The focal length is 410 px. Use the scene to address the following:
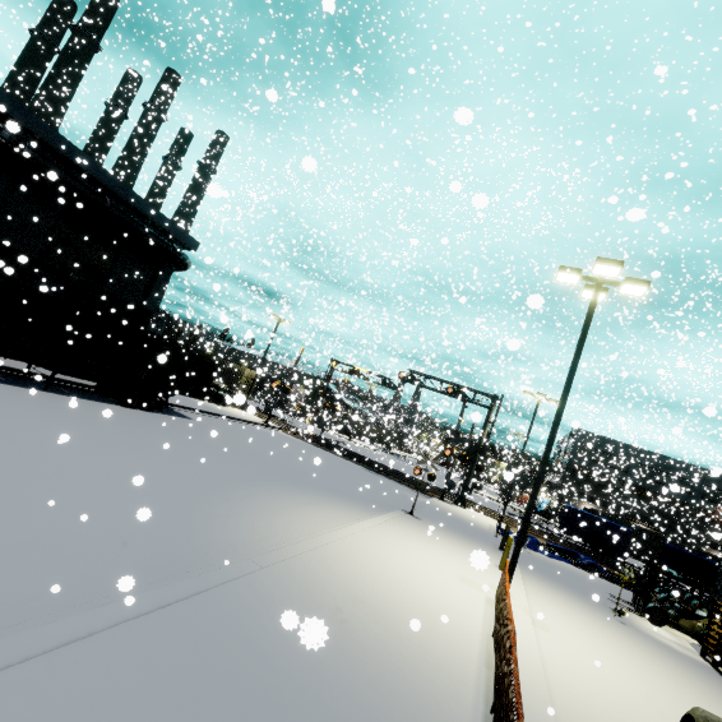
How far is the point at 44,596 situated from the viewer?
15.8ft

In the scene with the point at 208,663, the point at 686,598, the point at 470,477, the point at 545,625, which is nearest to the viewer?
the point at 208,663

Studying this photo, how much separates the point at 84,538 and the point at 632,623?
18527 mm

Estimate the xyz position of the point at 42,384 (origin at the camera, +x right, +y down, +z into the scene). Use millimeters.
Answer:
(-13595, 1038, 16822)

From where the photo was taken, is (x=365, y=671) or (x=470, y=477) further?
(x=470, y=477)

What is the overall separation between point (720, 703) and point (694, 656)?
4.72m

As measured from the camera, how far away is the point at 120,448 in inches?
480

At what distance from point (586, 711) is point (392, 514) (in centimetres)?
1016

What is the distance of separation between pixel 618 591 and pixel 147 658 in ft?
82.0

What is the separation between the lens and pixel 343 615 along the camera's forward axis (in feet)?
22.5

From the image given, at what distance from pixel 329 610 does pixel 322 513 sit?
7365 millimetres

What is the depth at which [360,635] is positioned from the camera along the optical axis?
6419 millimetres

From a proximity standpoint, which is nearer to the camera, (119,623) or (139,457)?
(119,623)

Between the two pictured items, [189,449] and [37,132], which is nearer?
[189,449]

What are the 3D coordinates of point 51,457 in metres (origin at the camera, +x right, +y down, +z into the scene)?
(-7.28, 2.28, 9.28)

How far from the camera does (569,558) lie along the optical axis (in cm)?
2534

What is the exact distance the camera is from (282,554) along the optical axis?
27.2ft

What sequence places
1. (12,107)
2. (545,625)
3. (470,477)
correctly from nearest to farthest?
(545,625) → (12,107) → (470,477)

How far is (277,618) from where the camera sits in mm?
5949

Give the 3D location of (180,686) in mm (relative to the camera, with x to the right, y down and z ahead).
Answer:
(-1803, 3245, 3995)

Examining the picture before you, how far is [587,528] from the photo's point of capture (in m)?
28.0

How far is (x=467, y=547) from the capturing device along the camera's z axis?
54.6 ft

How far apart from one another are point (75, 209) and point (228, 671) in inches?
971
